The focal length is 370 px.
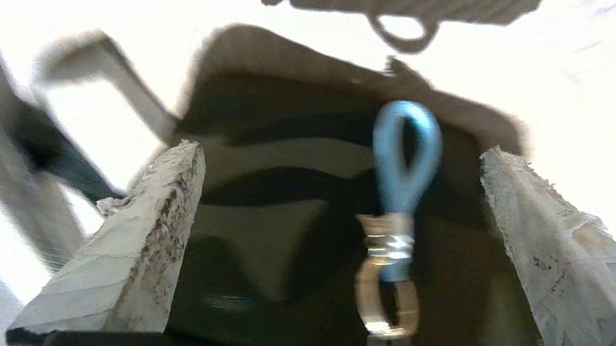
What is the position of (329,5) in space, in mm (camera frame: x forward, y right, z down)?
(193, 11, -88)

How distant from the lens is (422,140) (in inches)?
8.22

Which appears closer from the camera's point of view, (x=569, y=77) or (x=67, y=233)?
(x=569, y=77)

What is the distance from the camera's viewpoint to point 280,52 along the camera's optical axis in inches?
8.53

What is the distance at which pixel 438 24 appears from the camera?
0.620ft

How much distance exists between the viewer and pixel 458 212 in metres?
0.197

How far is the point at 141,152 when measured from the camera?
0.288 metres

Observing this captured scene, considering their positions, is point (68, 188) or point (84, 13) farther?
point (68, 188)

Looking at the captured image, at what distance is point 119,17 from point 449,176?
0.693 ft

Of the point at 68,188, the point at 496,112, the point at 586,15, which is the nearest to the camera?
the point at 586,15

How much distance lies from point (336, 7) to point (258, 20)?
0.145 feet

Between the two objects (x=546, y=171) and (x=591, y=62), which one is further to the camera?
(x=546, y=171)

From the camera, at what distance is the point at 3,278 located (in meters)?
0.302

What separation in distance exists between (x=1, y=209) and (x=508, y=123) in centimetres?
36.3

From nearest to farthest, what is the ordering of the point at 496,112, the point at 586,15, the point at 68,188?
the point at 586,15 → the point at 496,112 → the point at 68,188

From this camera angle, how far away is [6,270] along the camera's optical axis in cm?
30.3

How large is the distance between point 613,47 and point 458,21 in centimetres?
7.9

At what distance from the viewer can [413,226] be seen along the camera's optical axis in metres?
0.189

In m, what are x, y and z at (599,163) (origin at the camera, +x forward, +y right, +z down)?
(0.228, 0.187, -0.006)

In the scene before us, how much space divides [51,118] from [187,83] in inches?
4.33

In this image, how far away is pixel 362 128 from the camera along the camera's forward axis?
221mm

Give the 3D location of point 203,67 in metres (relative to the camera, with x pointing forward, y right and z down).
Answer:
(0.230, -0.065, -0.066)

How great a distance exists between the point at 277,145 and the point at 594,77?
0.176 meters
